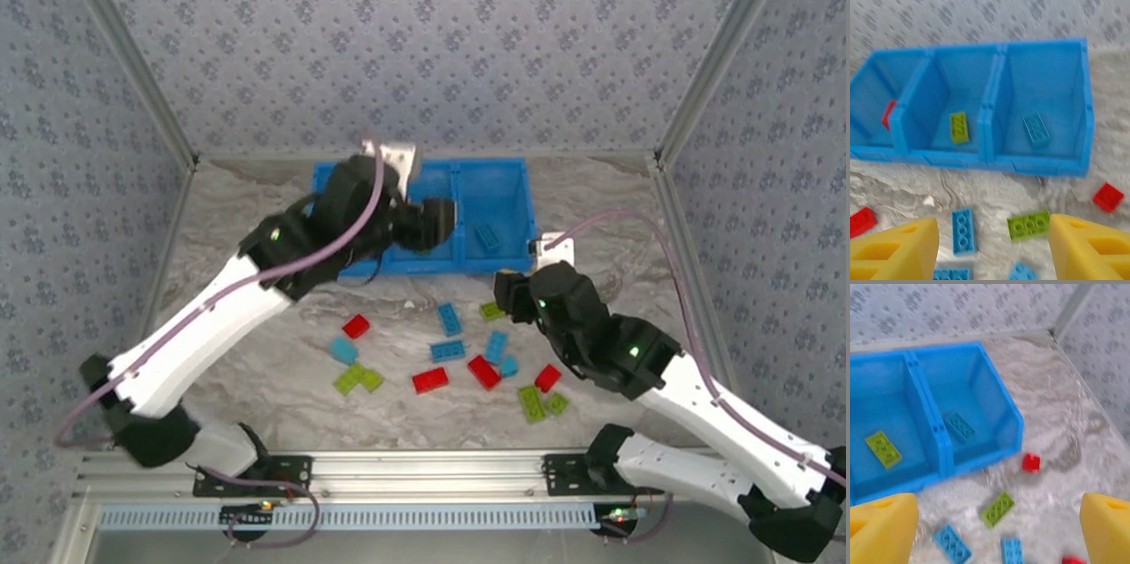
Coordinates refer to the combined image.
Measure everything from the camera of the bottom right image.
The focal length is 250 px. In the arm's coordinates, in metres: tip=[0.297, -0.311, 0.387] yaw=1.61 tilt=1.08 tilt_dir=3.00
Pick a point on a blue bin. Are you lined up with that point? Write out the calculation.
Blue bin: pixel (980, 445)
Going straight down, the gripper lands at: (924, 562)
Offset right in the image ≈ 0.078 m
Offset up in the image ≈ 0.214 m
Image right, in the arm's axes = (cos(yaw), sin(yaw)) = (cos(1.61), sin(1.61)) = (-0.039, 0.999)
Image up, in the arm's axes = (-sin(yaw), cos(yaw)) = (-0.999, -0.039)
Move = offset right × image right + offset up × image up = 0.078 × (-0.039, 0.999) + 0.214 × (-0.999, -0.039) = (-0.217, 0.070) m
New position = tip + move = (0.297, -0.311) + (-0.217, 0.070) = (0.080, -0.241) m
Length of the move = √((-0.217)² + 0.070²) = 0.228 m
Lined up (within 0.02 m)? 0.228 ≥ 0.02, so no
